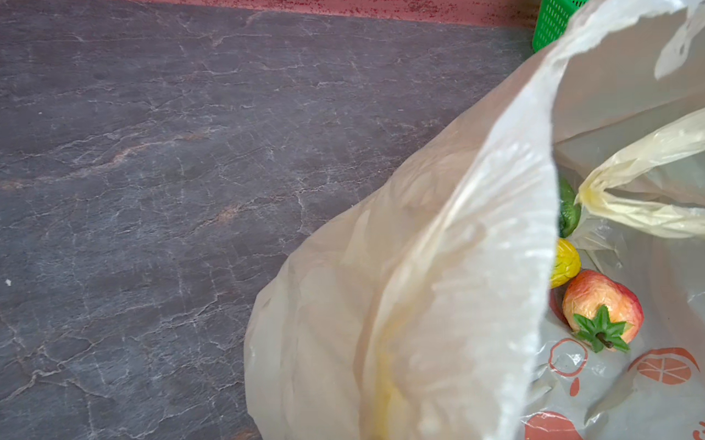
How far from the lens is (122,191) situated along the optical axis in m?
0.342

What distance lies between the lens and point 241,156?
380 mm

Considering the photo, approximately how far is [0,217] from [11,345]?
10.7 centimetres

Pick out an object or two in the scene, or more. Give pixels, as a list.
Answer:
- plastic bag [449,287]

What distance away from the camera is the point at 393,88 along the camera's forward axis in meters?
0.479

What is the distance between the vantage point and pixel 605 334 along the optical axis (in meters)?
0.251

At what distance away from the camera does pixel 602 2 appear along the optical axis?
7.0 centimetres

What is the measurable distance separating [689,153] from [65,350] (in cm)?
35.6

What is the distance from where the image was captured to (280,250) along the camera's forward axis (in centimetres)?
31.8

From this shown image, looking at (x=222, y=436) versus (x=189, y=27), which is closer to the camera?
(x=222, y=436)

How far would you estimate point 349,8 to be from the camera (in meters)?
0.596

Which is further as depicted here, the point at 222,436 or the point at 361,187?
the point at 361,187

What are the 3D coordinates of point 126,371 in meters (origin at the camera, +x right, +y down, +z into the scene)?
(-0.142, 0.092, 0.253)

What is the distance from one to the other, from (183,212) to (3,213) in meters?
0.123

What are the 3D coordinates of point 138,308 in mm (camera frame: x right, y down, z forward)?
(-148, 59, 280)

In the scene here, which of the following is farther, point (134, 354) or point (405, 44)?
point (405, 44)

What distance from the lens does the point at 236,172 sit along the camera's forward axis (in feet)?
1.201

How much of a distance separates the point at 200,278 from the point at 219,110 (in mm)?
193
